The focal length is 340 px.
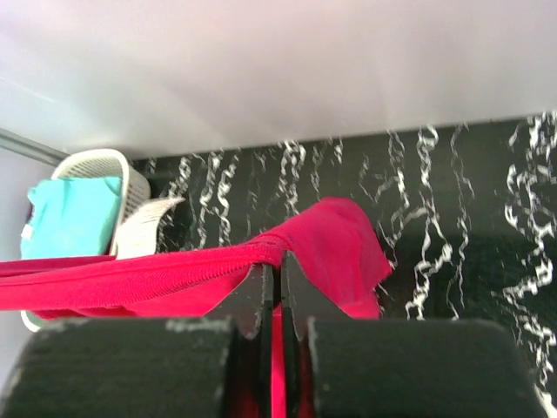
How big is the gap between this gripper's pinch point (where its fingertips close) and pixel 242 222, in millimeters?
452

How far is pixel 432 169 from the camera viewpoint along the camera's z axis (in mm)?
481

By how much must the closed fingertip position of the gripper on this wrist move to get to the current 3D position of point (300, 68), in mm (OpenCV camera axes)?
(23, -186, 243)

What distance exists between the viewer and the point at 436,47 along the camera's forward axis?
0.34m

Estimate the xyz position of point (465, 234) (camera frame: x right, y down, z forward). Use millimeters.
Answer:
(240, 29, 444)

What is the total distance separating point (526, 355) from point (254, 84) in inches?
18.00

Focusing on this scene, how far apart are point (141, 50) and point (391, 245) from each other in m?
0.40

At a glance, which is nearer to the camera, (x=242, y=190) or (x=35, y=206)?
(x=242, y=190)

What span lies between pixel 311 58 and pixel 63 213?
0.53m

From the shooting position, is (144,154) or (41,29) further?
(144,154)

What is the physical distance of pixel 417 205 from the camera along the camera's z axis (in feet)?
1.57

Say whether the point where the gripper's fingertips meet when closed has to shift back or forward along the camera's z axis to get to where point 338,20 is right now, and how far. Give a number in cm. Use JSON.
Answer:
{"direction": "forward", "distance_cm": 16.8}

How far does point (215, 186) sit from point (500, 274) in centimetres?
47.1

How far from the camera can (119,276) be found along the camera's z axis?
0.495 ft

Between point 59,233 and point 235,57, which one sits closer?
point 235,57

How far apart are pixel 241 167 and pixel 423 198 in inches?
12.47

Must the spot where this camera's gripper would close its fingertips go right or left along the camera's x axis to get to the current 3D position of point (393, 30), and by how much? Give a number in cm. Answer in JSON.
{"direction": "right", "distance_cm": 10.9}

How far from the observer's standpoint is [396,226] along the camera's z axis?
484mm

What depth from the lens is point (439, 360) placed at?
3.1 centimetres

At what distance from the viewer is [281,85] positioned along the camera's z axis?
431mm

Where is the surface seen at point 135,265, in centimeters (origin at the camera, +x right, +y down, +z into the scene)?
(-6.6, 2.4, 15.3)

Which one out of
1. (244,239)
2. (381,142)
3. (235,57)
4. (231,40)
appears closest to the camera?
(231,40)

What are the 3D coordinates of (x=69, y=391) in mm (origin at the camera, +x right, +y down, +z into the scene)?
(-19, 16, 30)

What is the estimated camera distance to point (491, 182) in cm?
44.6

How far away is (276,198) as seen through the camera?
0.58m

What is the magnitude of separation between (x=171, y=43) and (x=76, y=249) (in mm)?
402

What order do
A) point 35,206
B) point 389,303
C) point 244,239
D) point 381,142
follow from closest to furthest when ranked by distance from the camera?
point 389,303
point 381,142
point 244,239
point 35,206
